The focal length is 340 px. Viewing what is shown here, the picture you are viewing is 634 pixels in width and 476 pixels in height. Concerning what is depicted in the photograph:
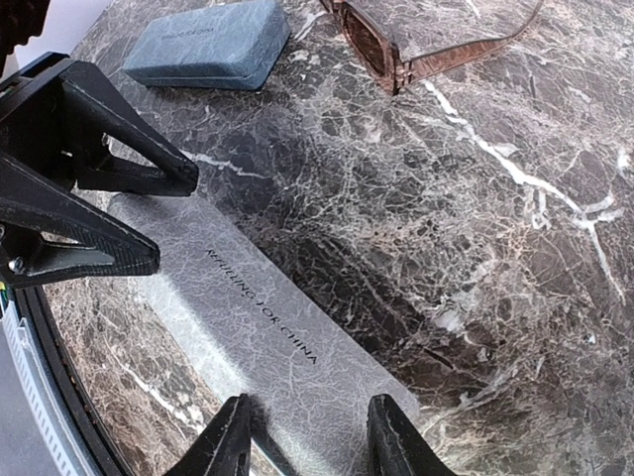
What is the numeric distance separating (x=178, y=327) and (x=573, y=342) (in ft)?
0.582

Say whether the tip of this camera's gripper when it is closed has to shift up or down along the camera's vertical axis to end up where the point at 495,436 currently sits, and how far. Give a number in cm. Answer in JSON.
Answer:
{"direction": "down", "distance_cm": 4.5}

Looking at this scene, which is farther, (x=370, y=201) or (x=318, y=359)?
(x=370, y=201)

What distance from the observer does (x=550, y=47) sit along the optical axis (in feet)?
0.512

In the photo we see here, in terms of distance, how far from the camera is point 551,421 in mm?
120

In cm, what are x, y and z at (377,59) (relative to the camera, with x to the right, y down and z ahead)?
(4.2, -10.6, 18.0)

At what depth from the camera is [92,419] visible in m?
0.232

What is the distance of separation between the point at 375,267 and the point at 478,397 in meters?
0.085

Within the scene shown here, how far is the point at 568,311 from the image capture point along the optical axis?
130 mm

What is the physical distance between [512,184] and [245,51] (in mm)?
183

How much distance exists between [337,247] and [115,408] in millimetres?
218

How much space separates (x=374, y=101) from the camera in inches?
7.63

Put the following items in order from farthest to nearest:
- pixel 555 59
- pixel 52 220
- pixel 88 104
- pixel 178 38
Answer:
pixel 178 38 → pixel 555 59 → pixel 88 104 → pixel 52 220

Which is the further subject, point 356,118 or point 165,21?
point 165,21

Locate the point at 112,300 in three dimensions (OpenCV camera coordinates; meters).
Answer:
(-0.158, 0.050, 0.242)

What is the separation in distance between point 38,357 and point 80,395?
0.092m

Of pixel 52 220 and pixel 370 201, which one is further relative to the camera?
pixel 370 201

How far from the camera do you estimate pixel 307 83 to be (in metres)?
0.215

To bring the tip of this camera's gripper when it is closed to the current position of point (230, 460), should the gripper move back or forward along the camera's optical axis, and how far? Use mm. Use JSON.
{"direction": "back", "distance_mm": 22}

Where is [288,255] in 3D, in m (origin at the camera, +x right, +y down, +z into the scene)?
(-0.011, 0.009, 0.192)

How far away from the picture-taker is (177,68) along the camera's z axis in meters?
0.230

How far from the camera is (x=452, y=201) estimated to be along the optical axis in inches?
6.48

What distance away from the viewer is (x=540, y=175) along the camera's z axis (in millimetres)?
148

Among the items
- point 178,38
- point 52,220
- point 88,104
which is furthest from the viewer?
point 178,38

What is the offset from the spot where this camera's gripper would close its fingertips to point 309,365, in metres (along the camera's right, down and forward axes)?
(0.000, -0.009, 0.016)

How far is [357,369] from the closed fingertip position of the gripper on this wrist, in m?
0.027

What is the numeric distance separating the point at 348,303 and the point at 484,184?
95 mm
